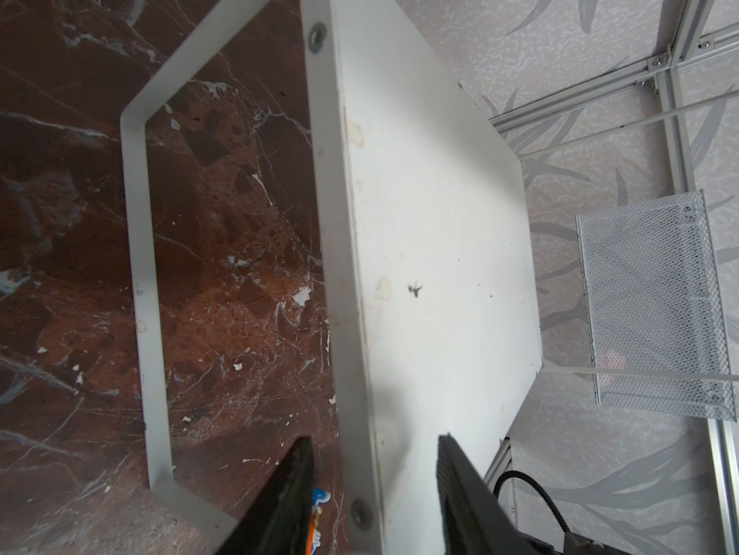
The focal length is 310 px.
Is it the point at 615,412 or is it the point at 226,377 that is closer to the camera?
the point at 226,377

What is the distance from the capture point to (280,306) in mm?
262

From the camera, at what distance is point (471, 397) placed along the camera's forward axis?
0.489 feet

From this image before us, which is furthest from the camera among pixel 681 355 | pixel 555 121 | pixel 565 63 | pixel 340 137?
pixel 555 121

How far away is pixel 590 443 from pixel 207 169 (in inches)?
33.32

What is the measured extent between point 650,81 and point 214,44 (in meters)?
0.841

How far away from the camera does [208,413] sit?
209 millimetres

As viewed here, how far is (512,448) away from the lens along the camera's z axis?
75.7cm

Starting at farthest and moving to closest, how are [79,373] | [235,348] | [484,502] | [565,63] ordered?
[565,63] > [235,348] > [79,373] > [484,502]

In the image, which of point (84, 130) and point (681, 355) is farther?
point (681, 355)

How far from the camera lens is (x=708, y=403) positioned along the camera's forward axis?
0.531m

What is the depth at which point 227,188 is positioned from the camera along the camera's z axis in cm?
23.4

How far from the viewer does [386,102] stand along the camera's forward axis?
0.110 metres

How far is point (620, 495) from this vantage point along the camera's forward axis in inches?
24.91

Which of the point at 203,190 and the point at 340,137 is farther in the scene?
the point at 203,190

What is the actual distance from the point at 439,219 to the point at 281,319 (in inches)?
6.77

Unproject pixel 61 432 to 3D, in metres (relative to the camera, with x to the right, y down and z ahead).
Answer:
(-0.150, 0.071, 0.154)

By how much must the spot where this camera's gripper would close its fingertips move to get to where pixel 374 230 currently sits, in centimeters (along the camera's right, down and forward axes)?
(0.0, -6.4, 0.2)

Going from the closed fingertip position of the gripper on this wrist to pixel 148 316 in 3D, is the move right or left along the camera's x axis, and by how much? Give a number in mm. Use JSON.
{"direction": "left", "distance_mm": 131}

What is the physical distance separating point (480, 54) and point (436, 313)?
24.89 inches

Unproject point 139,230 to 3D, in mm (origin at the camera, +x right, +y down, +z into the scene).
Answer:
(-135, -26, 185)

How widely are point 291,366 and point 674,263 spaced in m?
0.708

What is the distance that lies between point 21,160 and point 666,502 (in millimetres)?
977

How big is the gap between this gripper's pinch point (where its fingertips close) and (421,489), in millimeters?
25

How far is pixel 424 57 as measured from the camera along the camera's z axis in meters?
0.142

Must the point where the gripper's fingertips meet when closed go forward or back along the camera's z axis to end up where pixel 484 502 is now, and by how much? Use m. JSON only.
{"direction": "back", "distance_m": 0.028}

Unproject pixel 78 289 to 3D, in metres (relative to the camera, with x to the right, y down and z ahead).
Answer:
(-0.150, 0.006, 0.164)
